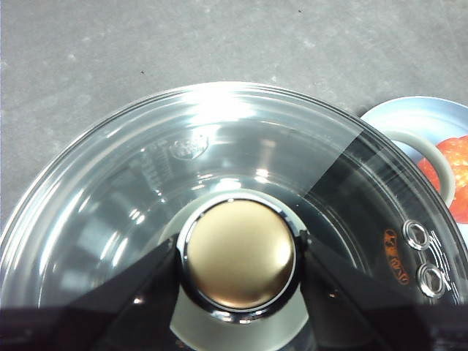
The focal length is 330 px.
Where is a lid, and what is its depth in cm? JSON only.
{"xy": [124, 189], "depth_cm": 21.4}
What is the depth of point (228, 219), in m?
0.11
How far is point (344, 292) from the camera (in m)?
0.08
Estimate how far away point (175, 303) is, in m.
0.11
